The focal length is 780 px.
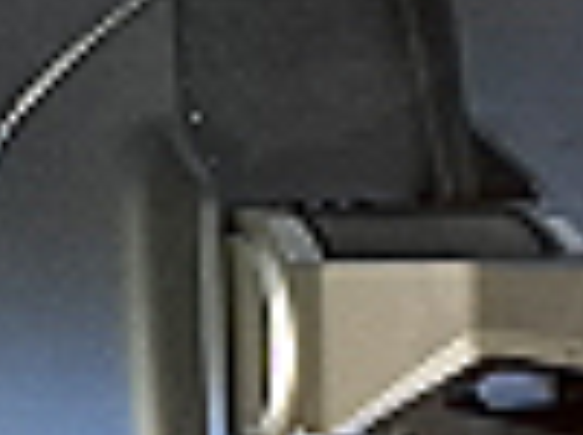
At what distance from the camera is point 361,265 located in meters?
0.314

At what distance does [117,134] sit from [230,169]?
3.13 inches

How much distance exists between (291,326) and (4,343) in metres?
0.144

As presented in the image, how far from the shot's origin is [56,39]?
41.1 centimetres

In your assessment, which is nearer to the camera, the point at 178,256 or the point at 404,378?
the point at 404,378

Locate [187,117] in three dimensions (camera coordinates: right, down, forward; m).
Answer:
(-0.062, -0.059, 0.463)

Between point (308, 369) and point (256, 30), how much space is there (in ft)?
0.831

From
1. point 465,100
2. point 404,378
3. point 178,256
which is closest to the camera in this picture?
point 404,378

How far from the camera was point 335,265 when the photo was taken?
1.061 feet

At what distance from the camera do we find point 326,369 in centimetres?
32.5

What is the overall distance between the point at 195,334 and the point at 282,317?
0.065 m

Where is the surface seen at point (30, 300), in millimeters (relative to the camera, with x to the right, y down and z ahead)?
(-131, 41, 379)

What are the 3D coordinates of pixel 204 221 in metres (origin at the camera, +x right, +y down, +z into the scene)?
(-0.044, 0.002, 0.390)

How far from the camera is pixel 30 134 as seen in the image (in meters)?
0.395

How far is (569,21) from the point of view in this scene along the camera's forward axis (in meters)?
0.585

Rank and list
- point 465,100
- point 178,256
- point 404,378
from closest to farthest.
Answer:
point 404,378
point 178,256
point 465,100

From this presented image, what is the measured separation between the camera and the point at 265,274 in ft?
1.189

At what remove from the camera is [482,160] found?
52.8 centimetres

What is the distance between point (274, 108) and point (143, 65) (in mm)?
97

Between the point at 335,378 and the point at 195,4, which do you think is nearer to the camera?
the point at 335,378

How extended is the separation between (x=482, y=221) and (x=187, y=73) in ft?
0.622

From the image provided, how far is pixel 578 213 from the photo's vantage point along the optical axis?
557mm

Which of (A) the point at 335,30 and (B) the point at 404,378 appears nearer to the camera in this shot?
(B) the point at 404,378
